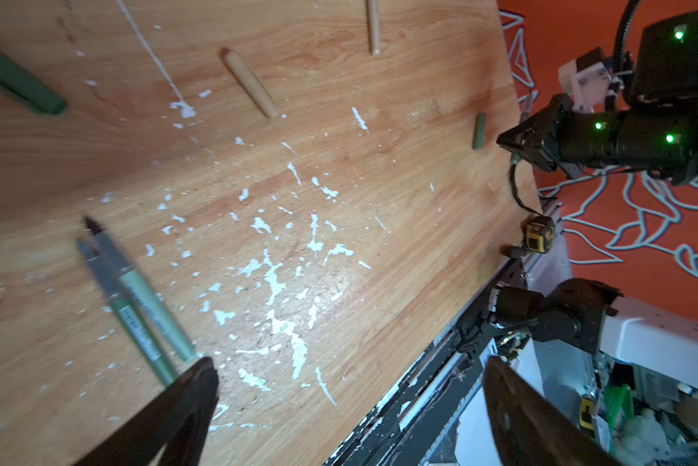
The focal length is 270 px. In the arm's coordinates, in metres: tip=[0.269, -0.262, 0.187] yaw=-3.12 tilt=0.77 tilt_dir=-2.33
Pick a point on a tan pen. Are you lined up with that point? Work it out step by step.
Tan pen: at (374, 7)
Where the gripper would land if it went straight down: (236, 289)
Error right in the picture: about 0.146 m
Error up in the picture: about 0.294 m
Picture right, in the arm's axes = (cos(yaw), sin(yaw)) = (cos(-3.12), sin(-3.12)) = (-1.000, -0.022)
Picture up, in the arm's axes = (-sin(yaw), cos(yaw)) = (0.022, -1.000)
Move = error right * picture right + error up * picture up = 0.146 * (-1.000, -0.022) + 0.294 * (0.022, -1.000) = (-0.140, -0.297) m
New position = tip + move = (0.269, -0.262) + (-0.140, -0.297) = (0.129, -0.559) m
Distance to move = sqrt((-0.140)^2 + (-0.297)^2) = 0.328 m
Lined up (within 0.02 m)? 0.328 >= 0.02, so no
